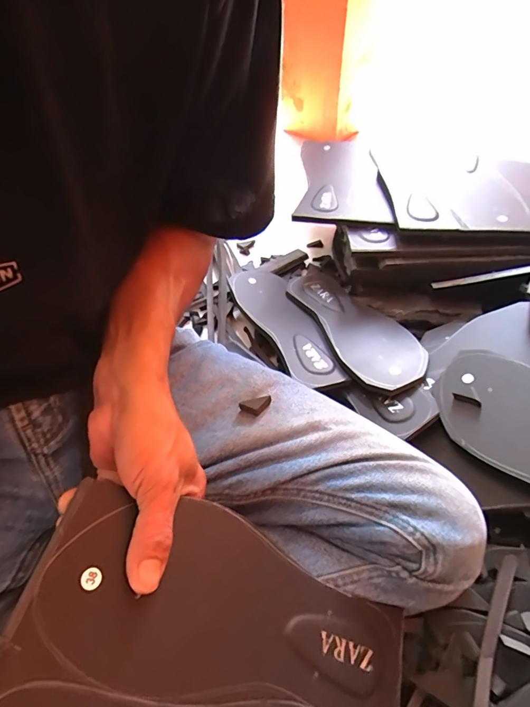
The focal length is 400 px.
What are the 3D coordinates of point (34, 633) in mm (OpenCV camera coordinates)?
(-112, 136, 195)

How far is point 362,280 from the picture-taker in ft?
1.958

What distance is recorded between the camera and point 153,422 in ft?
0.805

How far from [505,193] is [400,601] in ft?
1.817

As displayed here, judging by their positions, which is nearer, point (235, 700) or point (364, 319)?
point (235, 700)

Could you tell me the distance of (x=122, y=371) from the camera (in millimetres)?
265

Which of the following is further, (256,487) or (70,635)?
(256,487)

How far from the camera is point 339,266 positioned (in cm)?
61.9

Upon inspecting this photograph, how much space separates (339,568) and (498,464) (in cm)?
17.7

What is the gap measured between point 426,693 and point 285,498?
172mm

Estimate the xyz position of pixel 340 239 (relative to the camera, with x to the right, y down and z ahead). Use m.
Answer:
(0.118, -0.177, 0.625)

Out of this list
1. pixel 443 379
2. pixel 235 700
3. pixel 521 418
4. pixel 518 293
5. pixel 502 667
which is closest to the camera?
pixel 235 700

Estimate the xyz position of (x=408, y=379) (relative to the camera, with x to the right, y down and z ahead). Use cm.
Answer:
(15.7, 2.9, 43.9)

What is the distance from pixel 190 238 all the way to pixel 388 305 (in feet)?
1.089

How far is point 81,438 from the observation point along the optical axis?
1.097ft

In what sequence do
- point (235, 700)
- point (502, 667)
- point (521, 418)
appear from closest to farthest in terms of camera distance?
point (235, 700) → point (502, 667) → point (521, 418)

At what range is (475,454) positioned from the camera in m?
0.380

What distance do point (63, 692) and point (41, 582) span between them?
51mm

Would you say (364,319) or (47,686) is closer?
(47,686)

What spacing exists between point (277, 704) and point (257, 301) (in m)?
0.444

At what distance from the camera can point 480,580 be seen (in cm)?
34.8

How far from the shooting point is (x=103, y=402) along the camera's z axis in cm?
26.5

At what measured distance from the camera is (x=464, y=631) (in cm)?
32.6
